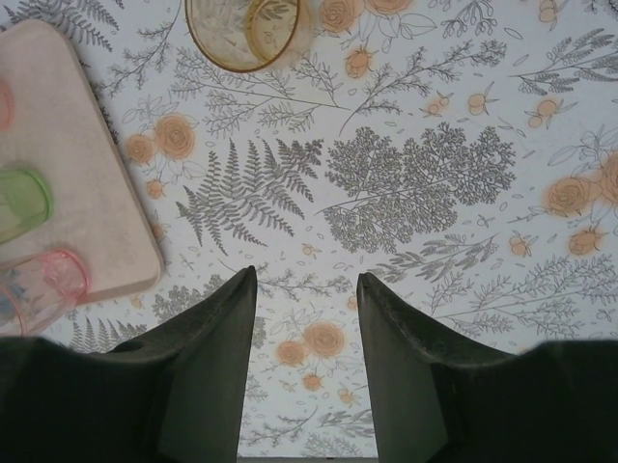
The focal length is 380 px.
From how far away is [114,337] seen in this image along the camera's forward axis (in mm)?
443

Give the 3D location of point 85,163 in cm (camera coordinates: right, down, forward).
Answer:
(-22.4, -6.6, 37.4)

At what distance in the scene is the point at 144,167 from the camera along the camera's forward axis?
0.362 metres

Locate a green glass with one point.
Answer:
(19,203)

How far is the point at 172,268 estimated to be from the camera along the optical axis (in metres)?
0.391

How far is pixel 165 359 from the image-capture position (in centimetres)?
6.1

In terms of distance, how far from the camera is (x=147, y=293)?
411 mm

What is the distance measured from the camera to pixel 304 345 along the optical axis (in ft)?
1.248

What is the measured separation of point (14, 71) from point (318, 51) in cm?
29.8

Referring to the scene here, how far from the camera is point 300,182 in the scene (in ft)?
1.080

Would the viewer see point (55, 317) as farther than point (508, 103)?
Yes

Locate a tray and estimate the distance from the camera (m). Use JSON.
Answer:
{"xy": [68, 164], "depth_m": 0.379}

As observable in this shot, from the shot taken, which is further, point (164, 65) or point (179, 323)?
point (164, 65)

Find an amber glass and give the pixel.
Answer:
(242, 29)

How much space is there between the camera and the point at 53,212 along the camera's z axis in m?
0.404

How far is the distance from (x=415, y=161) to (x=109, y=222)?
1.007 ft

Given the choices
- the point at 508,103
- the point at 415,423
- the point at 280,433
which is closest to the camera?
the point at 415,423

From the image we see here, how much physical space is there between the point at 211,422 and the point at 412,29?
0.284 m

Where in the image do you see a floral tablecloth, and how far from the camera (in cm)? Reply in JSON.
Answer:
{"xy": [435, 174], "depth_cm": 30.0}

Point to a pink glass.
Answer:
[48,280]

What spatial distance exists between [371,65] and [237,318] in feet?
0.796

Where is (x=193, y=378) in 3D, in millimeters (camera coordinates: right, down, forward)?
(-22, 27, 70)
